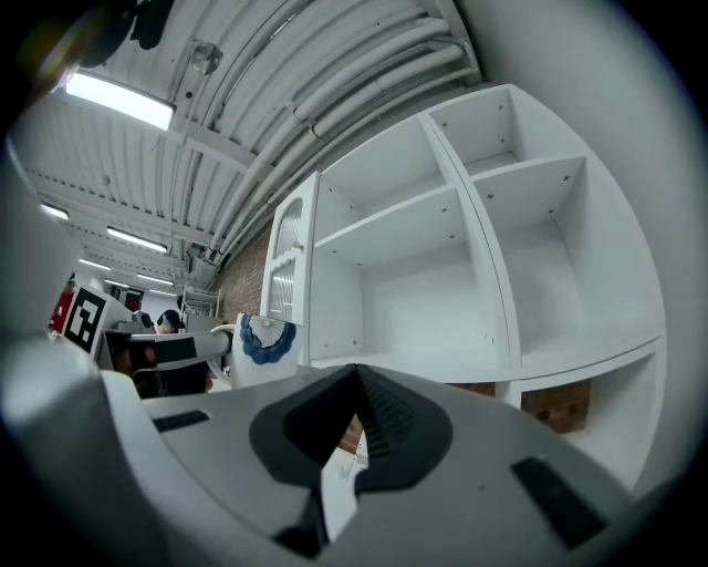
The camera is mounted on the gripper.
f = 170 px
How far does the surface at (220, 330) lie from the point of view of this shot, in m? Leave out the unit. 0.143
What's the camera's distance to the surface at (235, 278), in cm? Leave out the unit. 214.8
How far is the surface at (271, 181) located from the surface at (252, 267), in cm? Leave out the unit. 98.4
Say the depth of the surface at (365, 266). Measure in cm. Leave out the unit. 61.3
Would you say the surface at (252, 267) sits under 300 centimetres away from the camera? Yes
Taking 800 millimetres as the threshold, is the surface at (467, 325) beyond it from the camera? No
